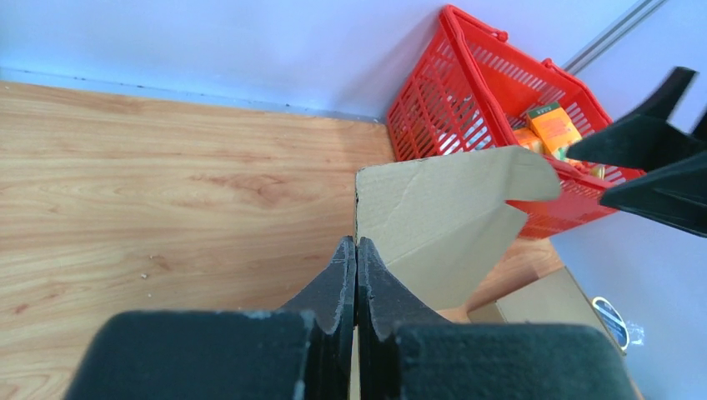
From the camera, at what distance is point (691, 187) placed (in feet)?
0.879

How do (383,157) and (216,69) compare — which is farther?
(383,157)

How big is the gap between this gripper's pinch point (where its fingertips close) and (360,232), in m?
0.032

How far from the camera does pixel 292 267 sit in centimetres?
46.5

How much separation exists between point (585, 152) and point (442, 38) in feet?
1.057

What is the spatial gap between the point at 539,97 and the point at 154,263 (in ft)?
2.632

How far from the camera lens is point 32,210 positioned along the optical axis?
1.144 feet

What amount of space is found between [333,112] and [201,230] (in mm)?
361

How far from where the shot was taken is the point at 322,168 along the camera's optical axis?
1.916ft

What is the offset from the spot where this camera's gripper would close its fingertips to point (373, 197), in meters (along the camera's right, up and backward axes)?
(0.008, 0.021, -0.031)

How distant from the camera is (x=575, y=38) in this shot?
0.774m

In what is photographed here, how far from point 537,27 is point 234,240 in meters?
0.690

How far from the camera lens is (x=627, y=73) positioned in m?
0.770

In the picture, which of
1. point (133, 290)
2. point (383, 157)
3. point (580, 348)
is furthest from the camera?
point (383, 157)

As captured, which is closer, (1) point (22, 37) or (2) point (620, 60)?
(1) point (22, 37)

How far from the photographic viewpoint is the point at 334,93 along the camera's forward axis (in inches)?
26.18

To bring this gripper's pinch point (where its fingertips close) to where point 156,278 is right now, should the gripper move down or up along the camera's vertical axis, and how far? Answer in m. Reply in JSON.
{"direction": "down", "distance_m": 0.061}

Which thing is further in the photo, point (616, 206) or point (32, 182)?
point (32, 182)

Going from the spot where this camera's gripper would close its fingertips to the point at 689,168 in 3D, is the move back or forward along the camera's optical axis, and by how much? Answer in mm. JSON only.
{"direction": "forward", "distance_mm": 113}

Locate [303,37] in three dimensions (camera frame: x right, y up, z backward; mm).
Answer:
(-85, 248, -533)

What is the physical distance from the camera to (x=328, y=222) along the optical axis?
53.4 cm

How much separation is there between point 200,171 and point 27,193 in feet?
0.557

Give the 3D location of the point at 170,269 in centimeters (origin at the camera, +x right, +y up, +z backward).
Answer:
(-20.5, -7.1, -38.7)

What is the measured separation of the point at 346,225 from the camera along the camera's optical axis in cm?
55.0

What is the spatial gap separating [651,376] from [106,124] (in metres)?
1.086

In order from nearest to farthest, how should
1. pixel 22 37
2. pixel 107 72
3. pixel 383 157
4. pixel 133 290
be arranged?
1. pixel 133 290
2. pixel 22 37
3. pixel 107 72
4. pixel 383 157

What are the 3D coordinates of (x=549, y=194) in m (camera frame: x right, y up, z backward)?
(0.187, 0.009, -0.355)
